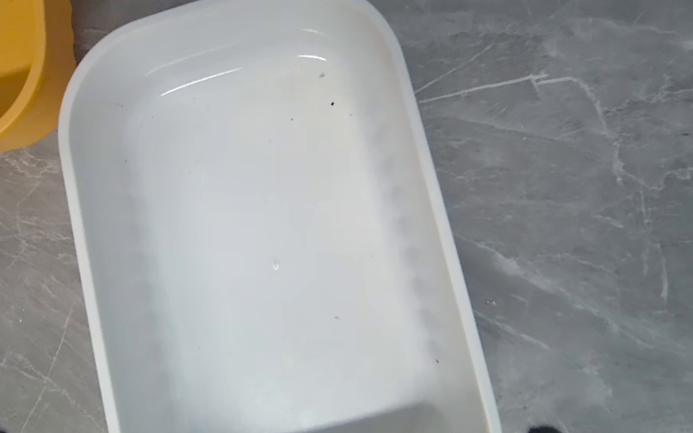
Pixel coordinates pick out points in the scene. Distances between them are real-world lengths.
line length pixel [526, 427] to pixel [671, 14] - 0.23 m
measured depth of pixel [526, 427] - 0.31 m
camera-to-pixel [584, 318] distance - 0.31 m
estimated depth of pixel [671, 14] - 0.31 m
